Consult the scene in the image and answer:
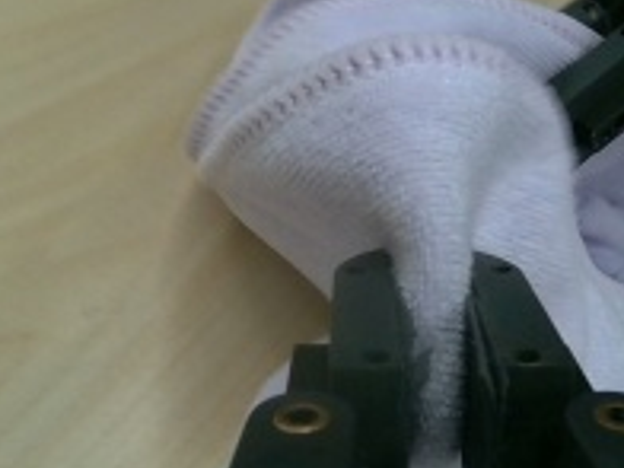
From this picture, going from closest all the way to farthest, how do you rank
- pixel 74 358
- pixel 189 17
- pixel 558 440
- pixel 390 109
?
pixel 558 440
pixel 390 109
pixel 74 358
pixel 189 17

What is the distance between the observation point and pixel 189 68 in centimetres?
23.5

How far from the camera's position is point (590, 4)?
0.16 meters

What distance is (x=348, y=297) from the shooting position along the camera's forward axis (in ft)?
0.29

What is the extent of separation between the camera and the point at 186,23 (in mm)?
249

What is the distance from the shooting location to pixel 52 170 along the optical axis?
7.59 inches

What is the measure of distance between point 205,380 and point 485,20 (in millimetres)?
104

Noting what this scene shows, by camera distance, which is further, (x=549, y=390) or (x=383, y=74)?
(x=383, y=74)

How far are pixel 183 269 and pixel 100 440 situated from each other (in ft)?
0.17

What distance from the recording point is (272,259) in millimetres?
195

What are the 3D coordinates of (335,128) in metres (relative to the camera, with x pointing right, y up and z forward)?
(0.004, 0.016, 0.106)

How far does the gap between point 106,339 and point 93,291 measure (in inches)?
0.55

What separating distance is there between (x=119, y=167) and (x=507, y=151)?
0.12 meters

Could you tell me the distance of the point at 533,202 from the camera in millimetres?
119

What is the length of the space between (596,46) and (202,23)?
0.480 feet

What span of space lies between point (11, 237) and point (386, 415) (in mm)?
133

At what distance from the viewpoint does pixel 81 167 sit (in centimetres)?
19.6

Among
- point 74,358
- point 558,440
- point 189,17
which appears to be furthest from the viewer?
point 189,17

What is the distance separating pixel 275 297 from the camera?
187 mm

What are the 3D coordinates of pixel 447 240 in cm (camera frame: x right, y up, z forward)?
(1.9, -0.1, 9.6)

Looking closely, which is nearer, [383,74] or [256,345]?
[383,74]

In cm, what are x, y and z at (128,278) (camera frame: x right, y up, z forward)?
(-4.6, -1.2, 17.8)

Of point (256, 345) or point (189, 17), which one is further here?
point (189, 17)
